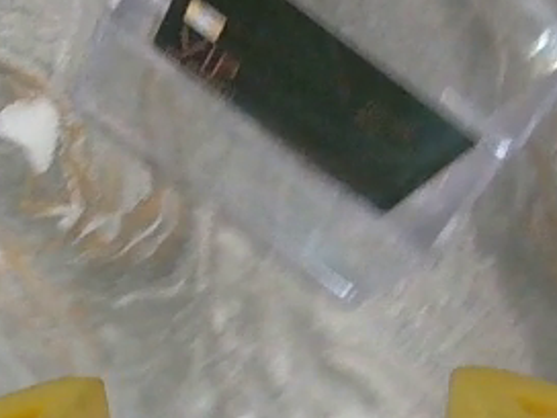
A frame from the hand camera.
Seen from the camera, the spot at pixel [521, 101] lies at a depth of 10.2 inches.
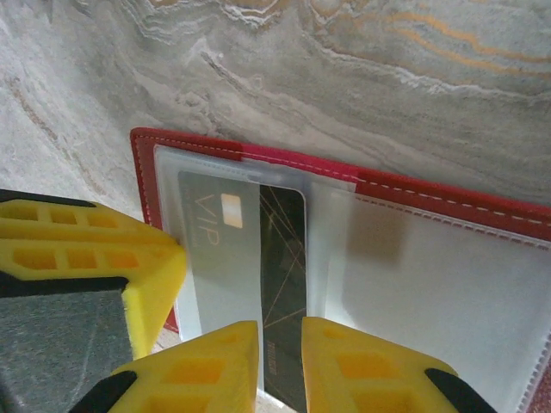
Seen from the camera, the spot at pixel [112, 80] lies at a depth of 5.9 inches.
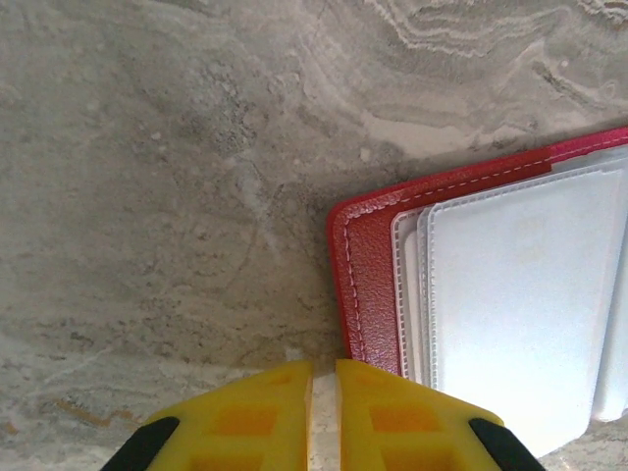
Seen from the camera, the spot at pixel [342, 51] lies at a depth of 2.9 inches.
